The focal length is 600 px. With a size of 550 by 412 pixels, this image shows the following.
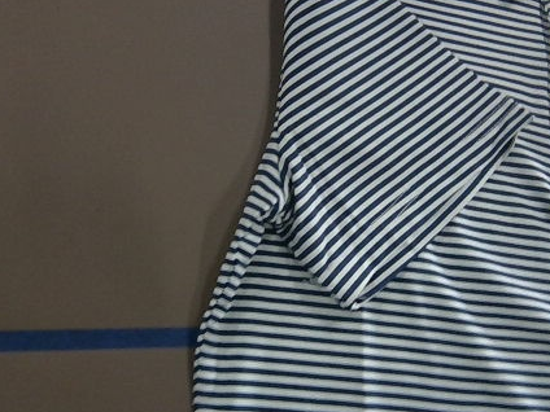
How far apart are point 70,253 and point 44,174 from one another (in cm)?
4.3

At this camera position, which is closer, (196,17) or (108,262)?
(108,262)

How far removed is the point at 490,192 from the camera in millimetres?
346

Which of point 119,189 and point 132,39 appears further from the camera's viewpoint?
point 132,39

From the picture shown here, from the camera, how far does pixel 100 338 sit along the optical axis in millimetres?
295

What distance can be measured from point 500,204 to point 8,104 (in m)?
0.27

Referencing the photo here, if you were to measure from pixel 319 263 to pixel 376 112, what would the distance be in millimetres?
98

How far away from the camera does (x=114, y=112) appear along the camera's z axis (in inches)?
12.78

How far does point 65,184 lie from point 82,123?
0.03 metres

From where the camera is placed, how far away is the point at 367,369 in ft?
1.02

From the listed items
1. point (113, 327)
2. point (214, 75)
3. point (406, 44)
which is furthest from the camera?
point (406, 44)

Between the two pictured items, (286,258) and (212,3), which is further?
(212,3)

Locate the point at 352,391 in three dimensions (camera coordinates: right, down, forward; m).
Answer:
(0.040, 0.095, 0.306)

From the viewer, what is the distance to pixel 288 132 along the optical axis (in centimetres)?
33.3

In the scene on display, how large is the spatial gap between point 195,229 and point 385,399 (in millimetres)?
132

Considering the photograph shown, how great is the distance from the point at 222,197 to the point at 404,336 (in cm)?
12.2

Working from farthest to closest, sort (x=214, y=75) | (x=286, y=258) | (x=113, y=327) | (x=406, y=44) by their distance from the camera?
(x=406, y=44) → (x=214, y=75) → (x=286, y=258) → (x=113, y=327)

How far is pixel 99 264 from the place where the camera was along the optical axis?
0.30 meters

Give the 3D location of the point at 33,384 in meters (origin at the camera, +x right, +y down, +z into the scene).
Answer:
(-0.112, 0.083, 0.284)

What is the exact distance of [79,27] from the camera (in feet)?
1.09

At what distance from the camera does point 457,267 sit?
0.33 metres

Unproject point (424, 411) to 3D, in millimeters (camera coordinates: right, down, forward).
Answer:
(78, 107, 310)

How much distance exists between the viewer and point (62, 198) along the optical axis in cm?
30.8
